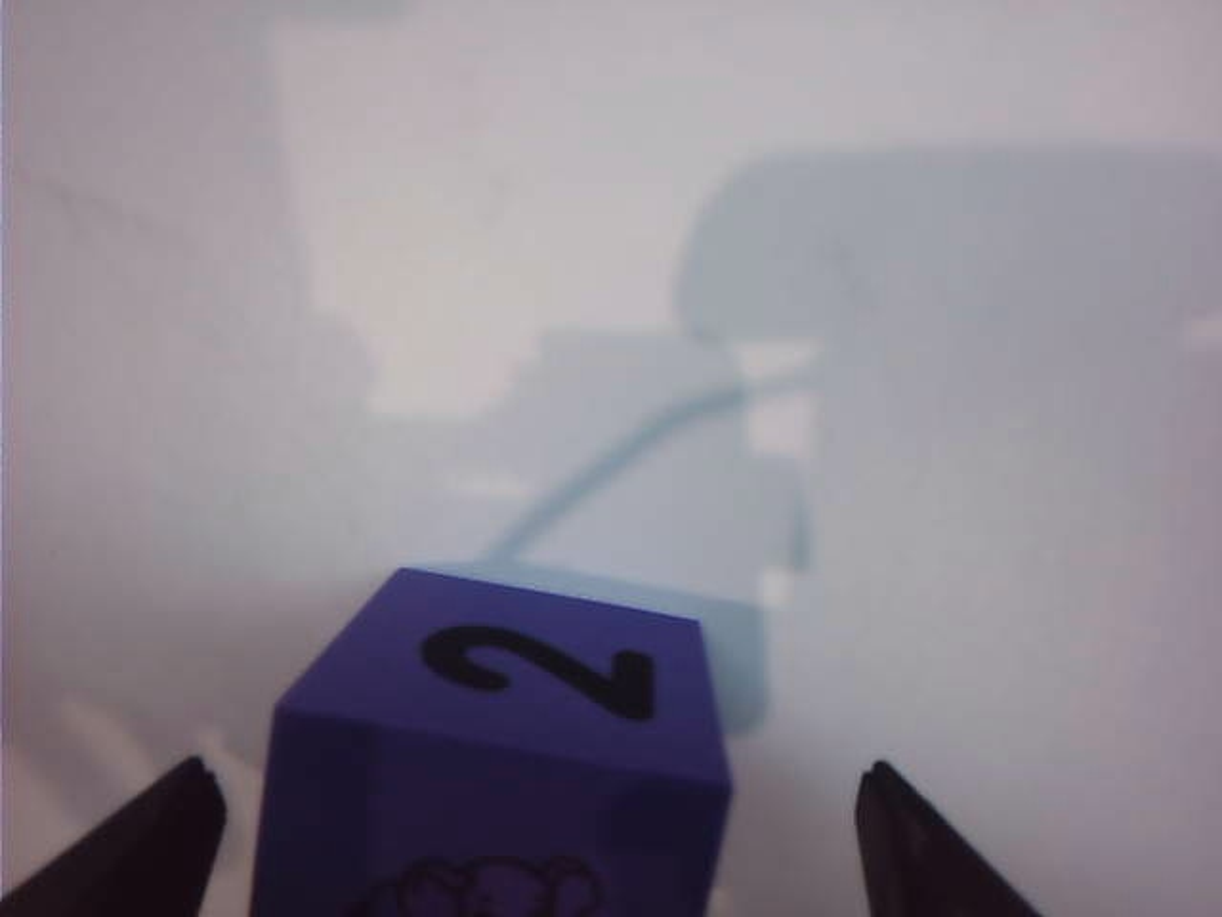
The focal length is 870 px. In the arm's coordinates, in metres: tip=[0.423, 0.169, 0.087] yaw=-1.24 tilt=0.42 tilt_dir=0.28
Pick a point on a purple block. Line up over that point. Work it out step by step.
Purple block: pixel (499, 765)
Where the gripper would land: (540, 793)
Gap right in the image ≈ -0.005 m
Gap up in the image ≈ 0.003 m
Image right, in the arm's axes = (cos(yaw), sin(yaw)) = (cos(-1.24), sin(-1.24)) = (0.325, -0.946)
Image up, in the arm's axes = (-sin(yaw), cos(yaw)) = (0.946, 0.325)
Move = gap right × image right + gap up × image up = -0.005 × (0.325, -0.946) + 0.003 × (0.946, 0.325) = (0.001, 0.006) m
Target = tip + move = (0.423, 0.169) + (0.001, 0.006) = (0.424, 0.175) m
Length of the move = √(0.001² + 0.006²) = 0.006 m
Lined up before moving (within 0.02 m)? 0.006 < 0.02, so yes
